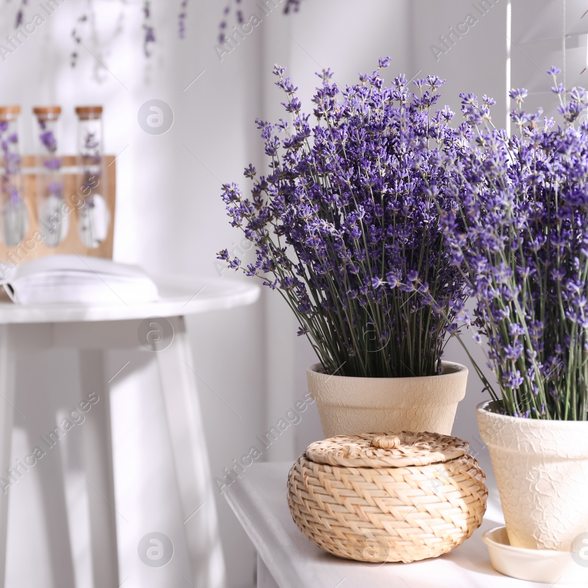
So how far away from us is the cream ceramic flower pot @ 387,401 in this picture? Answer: 119 centimeters.
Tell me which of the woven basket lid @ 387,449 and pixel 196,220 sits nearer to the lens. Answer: The woven basket lid @ 387,449.
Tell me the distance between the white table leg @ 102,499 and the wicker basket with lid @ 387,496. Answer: 123 centimeters.
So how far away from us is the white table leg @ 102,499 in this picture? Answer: 218 centimeters.
